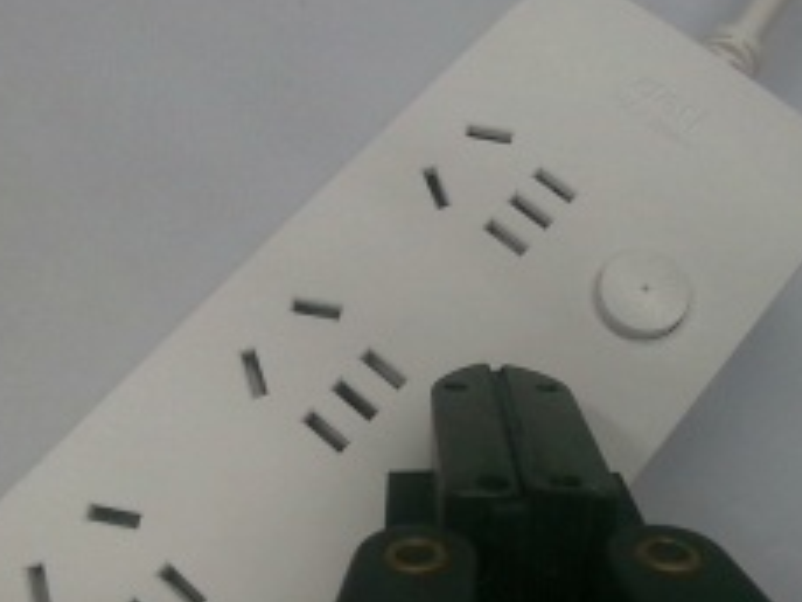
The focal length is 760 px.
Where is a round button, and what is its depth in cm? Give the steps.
Pixel: (639, 299)
Edges: (597, 295), (691, 295)
Apparent size = 691 - 597 = 94 px
Physical size ≈ 1.4 cm
Distance from the camera = focal length × physical size / apparent size = 760 × 1.4 / 94 = 11.3 cm
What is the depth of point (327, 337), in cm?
11.6
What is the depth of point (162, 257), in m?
0.15
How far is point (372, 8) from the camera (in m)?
0.17
